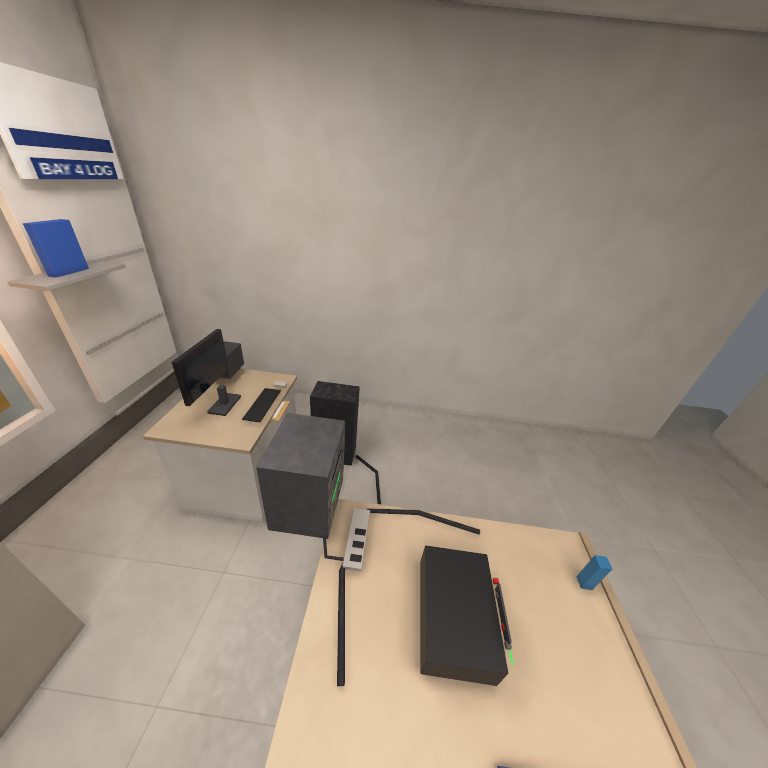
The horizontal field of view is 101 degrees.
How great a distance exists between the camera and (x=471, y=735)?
967mm

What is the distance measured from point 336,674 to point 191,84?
137.61 inches

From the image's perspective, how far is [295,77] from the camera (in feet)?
7.053

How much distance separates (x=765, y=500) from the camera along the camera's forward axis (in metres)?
2.899

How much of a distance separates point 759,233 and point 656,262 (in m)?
0.668

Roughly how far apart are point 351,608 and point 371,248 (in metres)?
2.501

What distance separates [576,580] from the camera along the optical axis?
1.388m

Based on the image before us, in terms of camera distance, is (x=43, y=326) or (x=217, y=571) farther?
(x=43, y=326)

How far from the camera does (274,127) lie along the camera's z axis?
2309 millimetres

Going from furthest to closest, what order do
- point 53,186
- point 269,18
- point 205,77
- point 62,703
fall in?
point 205,77
point 269,18
point 53,186
point 62,703

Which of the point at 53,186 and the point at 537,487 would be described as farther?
the point at 537,487

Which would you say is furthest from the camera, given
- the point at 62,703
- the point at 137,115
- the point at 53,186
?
the point at 137,115

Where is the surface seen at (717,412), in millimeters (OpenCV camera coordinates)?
(4319, 369, 4098)

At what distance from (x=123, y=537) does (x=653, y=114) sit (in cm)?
446.6

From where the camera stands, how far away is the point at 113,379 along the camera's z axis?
8.080ft

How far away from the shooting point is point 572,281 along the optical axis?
268.5 cm

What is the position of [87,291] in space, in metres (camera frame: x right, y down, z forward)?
(-2.034, -0.635, 2.171)

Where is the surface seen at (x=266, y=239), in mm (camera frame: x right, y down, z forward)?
(-1016, -1249, 2736)

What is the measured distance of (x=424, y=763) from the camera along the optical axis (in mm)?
912

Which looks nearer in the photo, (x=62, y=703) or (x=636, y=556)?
(x=62, y=703)

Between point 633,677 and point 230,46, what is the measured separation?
3.914 metres

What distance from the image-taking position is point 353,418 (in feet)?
8.147

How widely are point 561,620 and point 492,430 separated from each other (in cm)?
220.6
